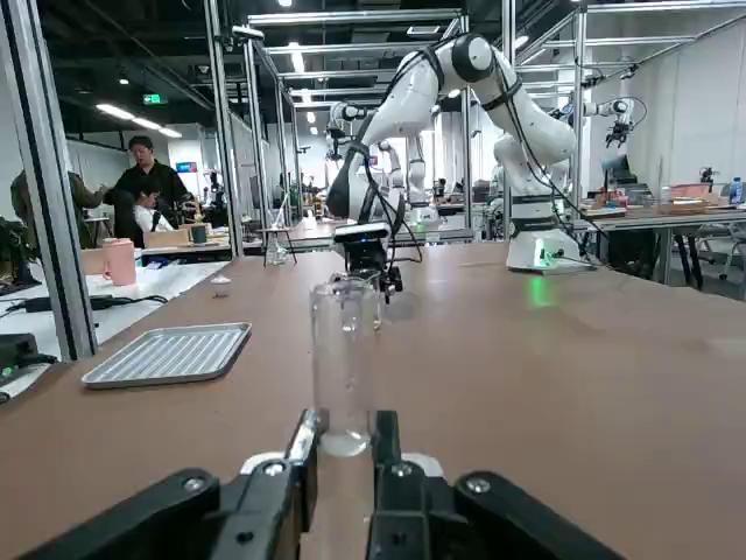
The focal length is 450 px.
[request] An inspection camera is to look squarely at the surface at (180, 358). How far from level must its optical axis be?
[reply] approximately 90°
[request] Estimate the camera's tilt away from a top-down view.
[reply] approximately 79°
